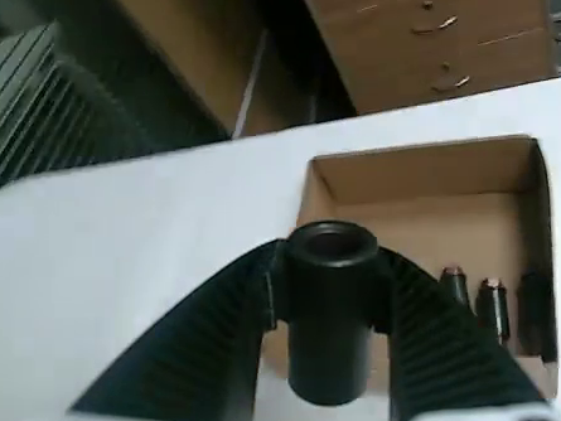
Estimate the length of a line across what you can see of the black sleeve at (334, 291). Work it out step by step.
Actual size: about 4.6 cm
Edges: (334, 221), (334, 405)
Size in the image = 405 - 221 = 184 px
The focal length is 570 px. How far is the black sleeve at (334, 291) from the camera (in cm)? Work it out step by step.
Depth = focal length * actual size / size in the image = 570 * 4.6 / 184 = 14.2 cm
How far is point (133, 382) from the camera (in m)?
0.088
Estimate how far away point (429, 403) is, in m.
0.086
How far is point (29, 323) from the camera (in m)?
0.569
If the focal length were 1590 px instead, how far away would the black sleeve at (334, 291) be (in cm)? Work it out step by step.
Depth = focal length * actual size / size in the image = 1590 * 4.6 / 184 = 39.7 cm
